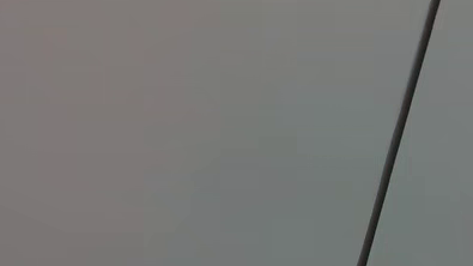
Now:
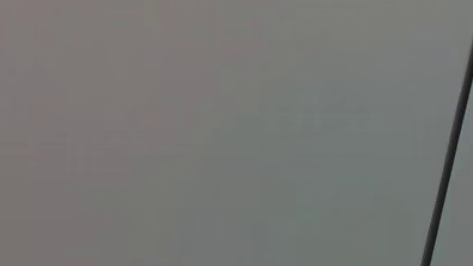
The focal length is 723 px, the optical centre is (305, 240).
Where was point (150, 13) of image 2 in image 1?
[85, 24]
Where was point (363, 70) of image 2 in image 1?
[299, 98]
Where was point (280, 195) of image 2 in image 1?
[210, 220]
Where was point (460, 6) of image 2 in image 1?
[398, 41]
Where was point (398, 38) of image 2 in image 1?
[335, 69]
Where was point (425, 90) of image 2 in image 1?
[360, 123]
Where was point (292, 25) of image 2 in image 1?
[230, 47]
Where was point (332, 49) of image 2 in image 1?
[269, 75]
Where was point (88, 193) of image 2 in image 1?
[10, 205]
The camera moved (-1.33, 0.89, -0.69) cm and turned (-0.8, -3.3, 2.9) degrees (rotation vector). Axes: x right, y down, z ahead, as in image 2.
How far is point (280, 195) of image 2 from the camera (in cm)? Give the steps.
In image 1: (210, 220)
Lens distortion: small
Corrected for the turn = (210, 220) rotated by (0.8, 3.3, -2.9) degrees = (251, 214)
Parallax in x = 251 - 280 = -29 px
Pixels from centre = 251 - 305 = -54 px
Depth = (focal length × move right - pixels from centre × move ahead) / parallax = (723 × (-1.33) - (-54) × (-0.69)) / (-29) = (-961.59 - 37.26) / (-29) = -998.85 / (-29) = 34.4 cm
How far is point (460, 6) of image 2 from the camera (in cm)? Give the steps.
In image 1: (398, 41)
Lens distortion: small
Corrected for the turn = (398, 41) rotated by (0.8, 3.3, -2.9) degrees = (431, 23)
Parallax in x = 431 - 460 = -29 px
Pixels from centre = 431 - 305 = 126 px
Depth = (focal length × move right - pixels from centre × move ahead) / parallax = (723 × (-1.33) - 126 × (-0.69)) / (-29) = (-961.59 - (-86.94)) / (-29) = -874.65 / (-29) = 30.2 cm
